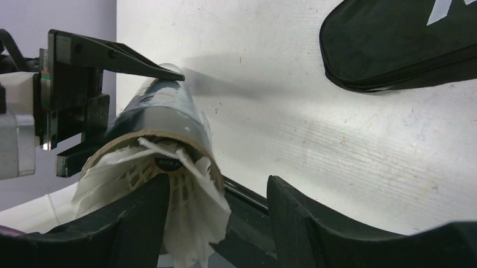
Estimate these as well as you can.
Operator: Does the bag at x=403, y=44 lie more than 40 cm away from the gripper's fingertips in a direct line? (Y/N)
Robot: N.
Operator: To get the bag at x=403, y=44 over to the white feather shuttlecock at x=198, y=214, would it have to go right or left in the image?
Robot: Left.
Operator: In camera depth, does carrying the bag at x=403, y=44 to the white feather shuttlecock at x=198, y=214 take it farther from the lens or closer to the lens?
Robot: Closer.
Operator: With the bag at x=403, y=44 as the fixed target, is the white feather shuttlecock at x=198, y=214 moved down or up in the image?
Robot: Up.
